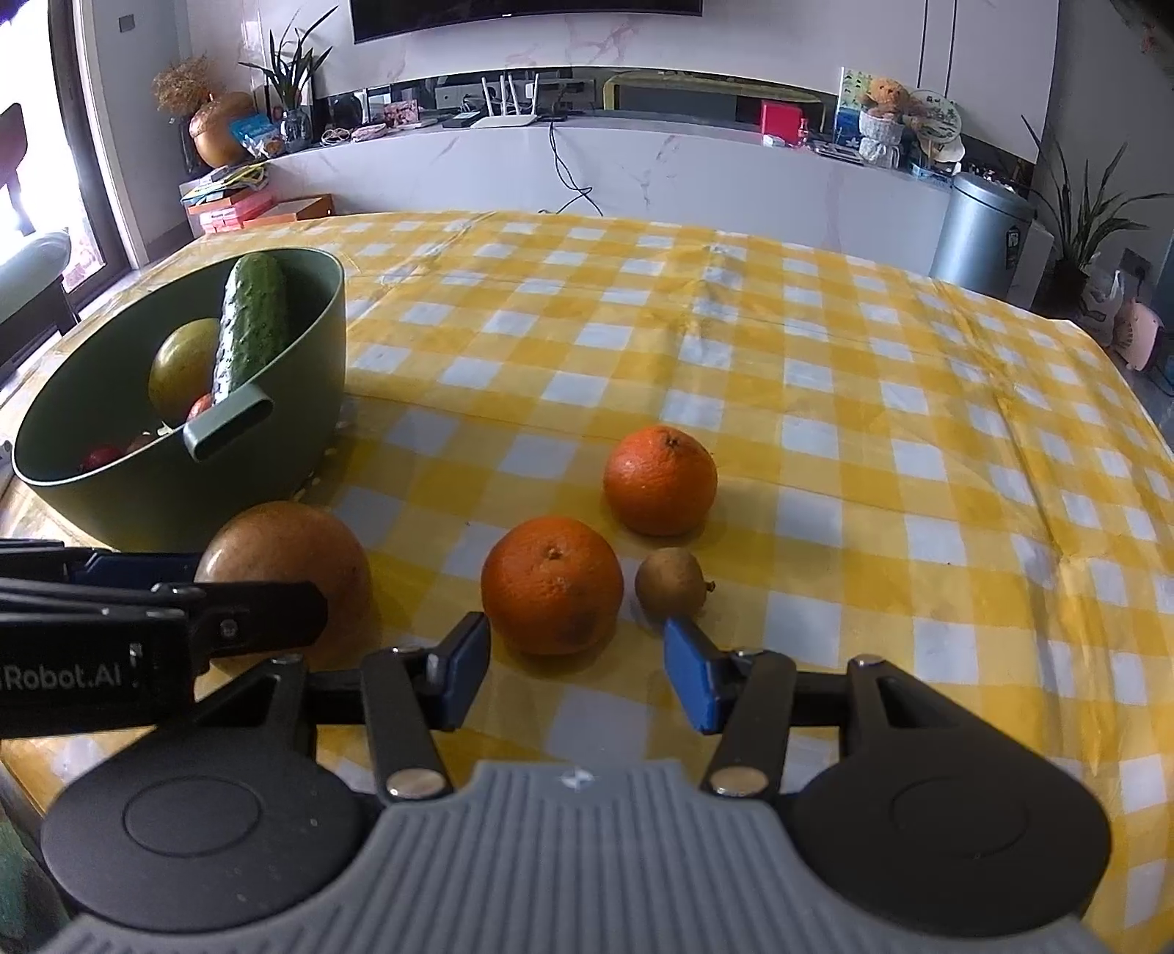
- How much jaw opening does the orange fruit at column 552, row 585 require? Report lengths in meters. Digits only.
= 0.046
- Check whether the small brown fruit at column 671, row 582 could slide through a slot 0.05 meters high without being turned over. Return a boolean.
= true
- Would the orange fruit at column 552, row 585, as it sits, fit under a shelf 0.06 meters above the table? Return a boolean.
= true
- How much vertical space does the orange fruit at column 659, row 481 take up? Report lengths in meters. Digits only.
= 0.035
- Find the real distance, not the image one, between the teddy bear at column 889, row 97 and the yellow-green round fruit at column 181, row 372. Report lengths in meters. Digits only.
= 1.831
